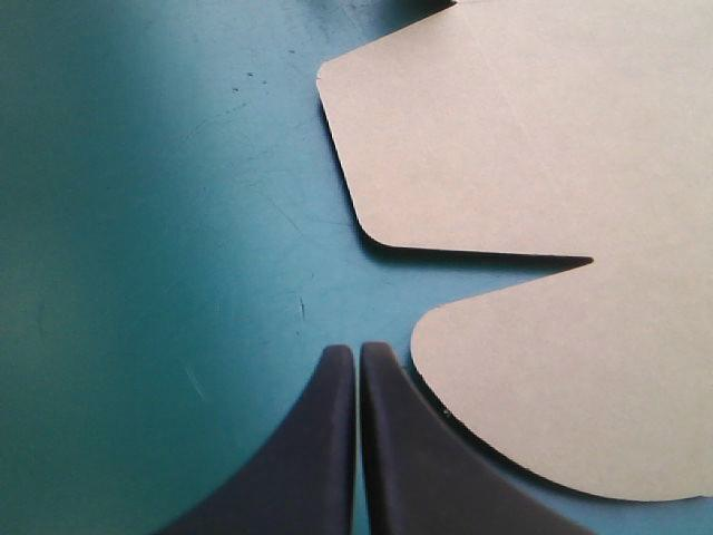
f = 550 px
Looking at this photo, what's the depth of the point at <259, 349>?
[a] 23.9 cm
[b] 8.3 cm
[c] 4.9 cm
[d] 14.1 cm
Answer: a
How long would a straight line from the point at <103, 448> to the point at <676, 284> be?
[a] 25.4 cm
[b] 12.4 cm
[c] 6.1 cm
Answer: a
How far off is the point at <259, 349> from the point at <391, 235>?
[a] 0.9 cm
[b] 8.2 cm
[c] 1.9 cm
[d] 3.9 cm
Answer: b
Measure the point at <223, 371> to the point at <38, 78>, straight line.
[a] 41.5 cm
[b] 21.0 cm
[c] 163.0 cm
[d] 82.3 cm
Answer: b
